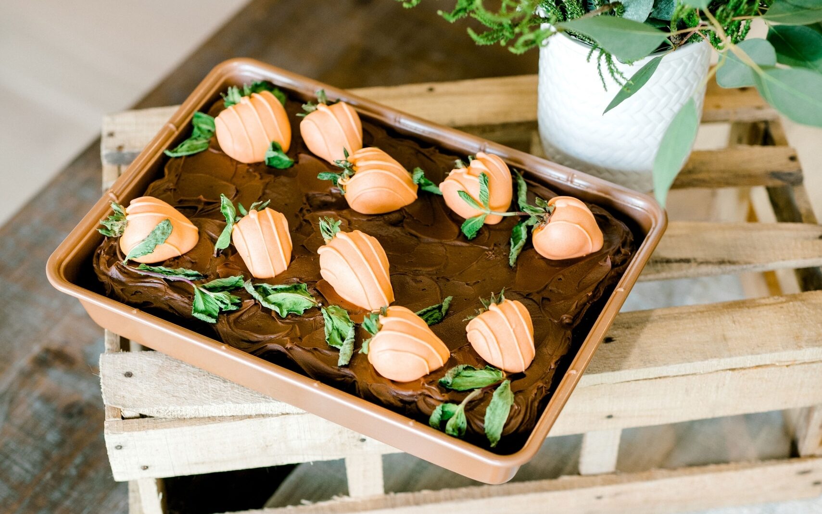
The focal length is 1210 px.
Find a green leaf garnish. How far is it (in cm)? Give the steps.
Pixel: (282, 297)
Endpoints: (246, 290), (316, 304)
Apparent span = √((316 - 246)² + (304 - 290)²) = 71 px
Physical span ≈ 4.2 cm
Distance = focal length × physical span / apparent span = 1210 × 4.2 / 71 = 71.6 cm
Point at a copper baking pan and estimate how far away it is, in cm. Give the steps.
Pixel: (293, 379)
Endpoints: (66, 241), (608, 320)
Apparent span = √((608 - 66)² + (320 - 241)²) = 548 px
Physical span ≈ 32.0 cm
Distance = focal length × physical span / apparent span = 1210 × 32.0 / 548 = 70.7 cm
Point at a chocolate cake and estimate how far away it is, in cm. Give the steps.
Pixel: (410, 262)
Endpoints: (110, 237), (583, 315)
Apparent span = √((583 - 110)² + (315 - 237)²) = 479 px
Physical span ≈ 28.4 cm
Distance = focal length × physical span / apparent span = 1210 × 28.4 / 479 = 71.7 cm
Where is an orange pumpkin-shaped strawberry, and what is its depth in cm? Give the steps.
Pixel: (355, 266)
Endpoints: (321, 220), (384, 306)
Apparent span = √((384 - 321)² + (306 - 220)²) = 107 px
Physical span ≈ 6.1 cm
Distance = focal length × physical span / apparent span = 1210 × 6.1 / 107 = 69.0 cm
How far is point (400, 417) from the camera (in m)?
0.65
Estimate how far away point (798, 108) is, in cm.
55.9
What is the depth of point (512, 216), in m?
0.74
